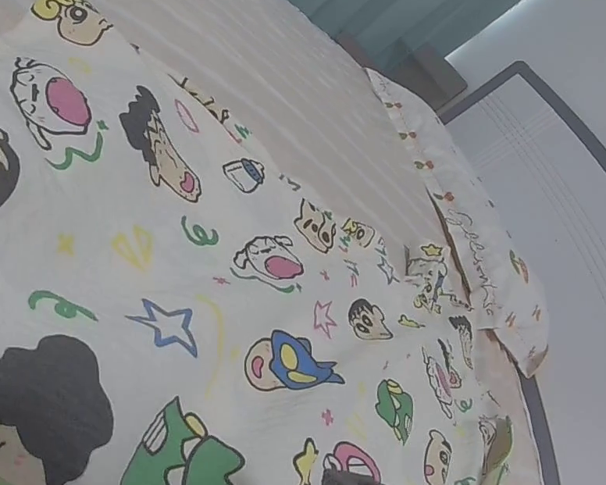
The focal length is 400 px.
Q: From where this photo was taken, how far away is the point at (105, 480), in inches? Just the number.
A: 3.5
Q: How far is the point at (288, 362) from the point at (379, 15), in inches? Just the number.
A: 64.9
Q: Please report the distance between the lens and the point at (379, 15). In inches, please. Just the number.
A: 60.1
